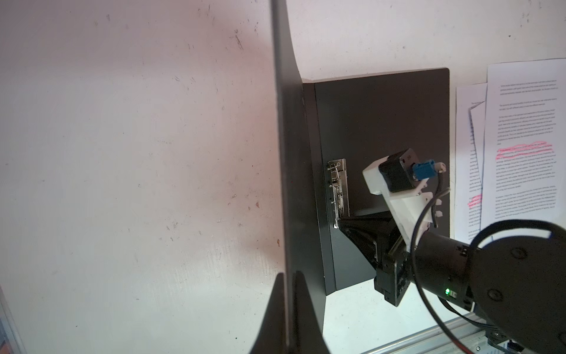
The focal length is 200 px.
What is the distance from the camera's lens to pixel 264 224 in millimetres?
282

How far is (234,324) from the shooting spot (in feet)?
0.96

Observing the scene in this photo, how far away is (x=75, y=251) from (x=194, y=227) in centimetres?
13.5

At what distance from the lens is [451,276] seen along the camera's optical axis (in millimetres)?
185

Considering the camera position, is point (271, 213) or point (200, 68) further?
point (271, 213)

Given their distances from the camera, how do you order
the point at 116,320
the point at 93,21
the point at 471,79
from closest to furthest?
the point at 93,21
the point at 116,320
the point at 471,79

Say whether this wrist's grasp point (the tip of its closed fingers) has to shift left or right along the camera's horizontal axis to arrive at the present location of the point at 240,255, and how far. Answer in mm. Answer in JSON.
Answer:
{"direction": "left", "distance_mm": 61}

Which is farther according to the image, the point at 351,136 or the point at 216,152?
the point at 351,136

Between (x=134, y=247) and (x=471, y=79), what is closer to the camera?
(x=134, y=247)

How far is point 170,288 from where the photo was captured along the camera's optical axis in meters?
0.27

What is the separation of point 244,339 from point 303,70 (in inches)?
14.84

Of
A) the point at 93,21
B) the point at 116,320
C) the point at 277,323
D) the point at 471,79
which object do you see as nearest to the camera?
the point at 277,323

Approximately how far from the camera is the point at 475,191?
365 millimetres

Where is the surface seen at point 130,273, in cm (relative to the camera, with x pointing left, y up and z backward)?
(19.7, -11.8, -25.2)

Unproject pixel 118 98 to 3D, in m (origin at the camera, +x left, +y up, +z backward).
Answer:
(0.188, 0.081, -0.224)

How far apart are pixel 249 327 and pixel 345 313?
163 mm

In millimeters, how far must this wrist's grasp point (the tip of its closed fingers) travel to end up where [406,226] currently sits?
166

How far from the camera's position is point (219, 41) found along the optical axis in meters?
0.24

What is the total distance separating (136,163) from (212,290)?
0.611 ft

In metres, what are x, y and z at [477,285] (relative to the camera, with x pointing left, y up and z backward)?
(-0.164, -0.088, -0.167)

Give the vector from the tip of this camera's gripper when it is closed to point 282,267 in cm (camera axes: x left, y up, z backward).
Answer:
(0.2, -8.0, -20.3)

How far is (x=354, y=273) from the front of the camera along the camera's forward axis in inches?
12.87

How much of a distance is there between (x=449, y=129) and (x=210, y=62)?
383mm

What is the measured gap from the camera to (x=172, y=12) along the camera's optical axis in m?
0.22

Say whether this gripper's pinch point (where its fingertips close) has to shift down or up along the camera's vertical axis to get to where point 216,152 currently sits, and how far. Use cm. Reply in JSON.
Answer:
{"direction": "up", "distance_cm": 7.7}

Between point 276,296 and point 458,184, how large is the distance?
0.42 metres

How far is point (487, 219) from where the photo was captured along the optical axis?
1.241 ft
